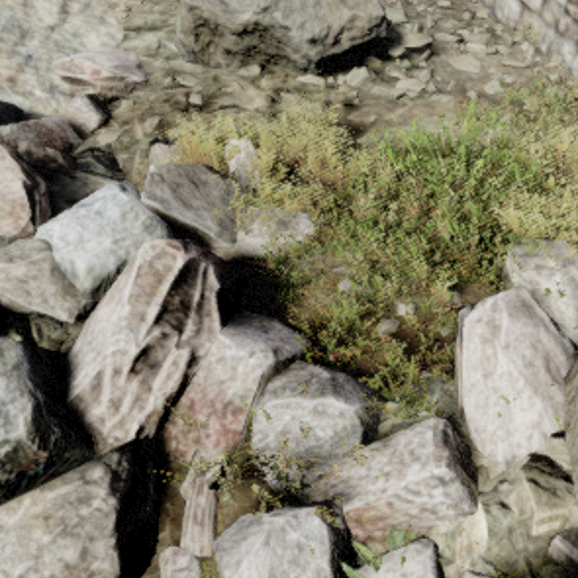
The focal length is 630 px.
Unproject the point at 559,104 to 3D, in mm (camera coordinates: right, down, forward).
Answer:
(1669, -1139, 3562)

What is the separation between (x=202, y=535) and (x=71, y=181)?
1945 mm

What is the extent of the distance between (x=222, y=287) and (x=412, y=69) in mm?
2472

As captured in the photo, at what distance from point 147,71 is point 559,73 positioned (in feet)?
8.99

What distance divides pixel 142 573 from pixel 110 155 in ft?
7.54

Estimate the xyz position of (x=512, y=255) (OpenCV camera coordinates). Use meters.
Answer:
(0.91, -0.14, 2.42)

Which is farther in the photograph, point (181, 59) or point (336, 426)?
point (181, 59)

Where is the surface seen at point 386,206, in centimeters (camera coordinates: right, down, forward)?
(49, -41, 298)

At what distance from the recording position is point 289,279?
8.97 ft

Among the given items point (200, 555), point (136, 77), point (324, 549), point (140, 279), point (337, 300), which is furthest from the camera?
point (136, 77)

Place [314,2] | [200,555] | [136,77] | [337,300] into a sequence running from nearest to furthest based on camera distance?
1. [200,555]
2. [337,300]
3. [314,2]
4. [136,77]

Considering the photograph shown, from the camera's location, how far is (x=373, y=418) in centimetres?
215

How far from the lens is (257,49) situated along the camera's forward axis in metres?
3.83

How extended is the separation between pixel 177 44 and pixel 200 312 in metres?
2.51

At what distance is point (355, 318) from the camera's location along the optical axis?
8.28 ft

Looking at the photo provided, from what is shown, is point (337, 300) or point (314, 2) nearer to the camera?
point (337, 300)

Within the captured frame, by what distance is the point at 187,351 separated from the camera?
2.11 m

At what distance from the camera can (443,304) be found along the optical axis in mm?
2528

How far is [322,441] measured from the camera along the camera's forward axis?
2.05 m

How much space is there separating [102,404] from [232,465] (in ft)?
1.49

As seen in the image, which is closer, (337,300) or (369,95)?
(337,300)

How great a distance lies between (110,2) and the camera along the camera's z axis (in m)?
4.81

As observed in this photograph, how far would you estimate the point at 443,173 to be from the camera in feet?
8.74
